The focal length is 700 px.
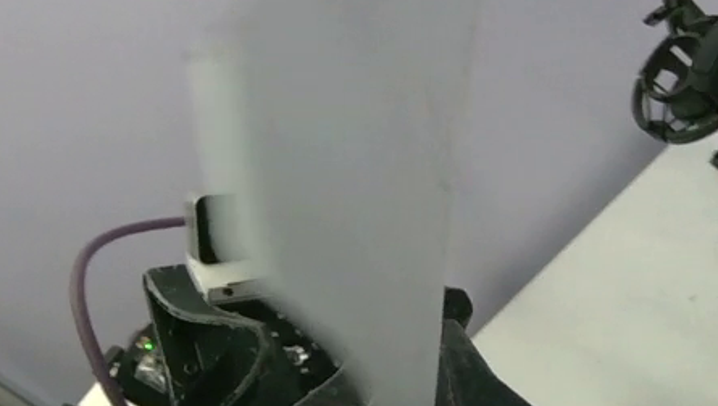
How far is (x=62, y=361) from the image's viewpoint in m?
0.79

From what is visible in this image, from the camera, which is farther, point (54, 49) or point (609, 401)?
point (54, 49)

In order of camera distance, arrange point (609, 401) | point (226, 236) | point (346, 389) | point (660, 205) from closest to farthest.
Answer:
point (346, 389)
point (226, 236)
point (609, 401)
point (660, 205)

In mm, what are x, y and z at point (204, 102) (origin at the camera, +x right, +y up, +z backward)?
(-156, 102, -745)

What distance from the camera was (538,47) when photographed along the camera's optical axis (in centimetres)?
76.8

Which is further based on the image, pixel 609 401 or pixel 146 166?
pixel 146 166

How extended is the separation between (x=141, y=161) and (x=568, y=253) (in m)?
0.47

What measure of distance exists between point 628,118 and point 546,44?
0.13m

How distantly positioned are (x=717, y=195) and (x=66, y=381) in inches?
28.08

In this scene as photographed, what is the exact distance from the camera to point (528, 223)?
32.01 inches

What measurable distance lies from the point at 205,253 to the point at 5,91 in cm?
42.7

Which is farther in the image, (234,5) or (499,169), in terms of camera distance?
(499,169)

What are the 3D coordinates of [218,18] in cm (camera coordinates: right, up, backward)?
(-13.8, 18.4, -72.9)

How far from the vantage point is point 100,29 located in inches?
28.32

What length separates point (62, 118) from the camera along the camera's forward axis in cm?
73.4

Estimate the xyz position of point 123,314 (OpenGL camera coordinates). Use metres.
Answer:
(-0.254, -0.123, -0.784)

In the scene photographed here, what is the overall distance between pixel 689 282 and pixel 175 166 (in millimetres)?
520

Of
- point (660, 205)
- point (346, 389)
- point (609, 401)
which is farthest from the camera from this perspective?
point (660, 205)

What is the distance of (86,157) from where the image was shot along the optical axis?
746 mm

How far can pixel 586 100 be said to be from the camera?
0.79m

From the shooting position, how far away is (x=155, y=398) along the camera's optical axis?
427 mm

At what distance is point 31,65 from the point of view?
72.0cm

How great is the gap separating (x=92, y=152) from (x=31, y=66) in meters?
0.10
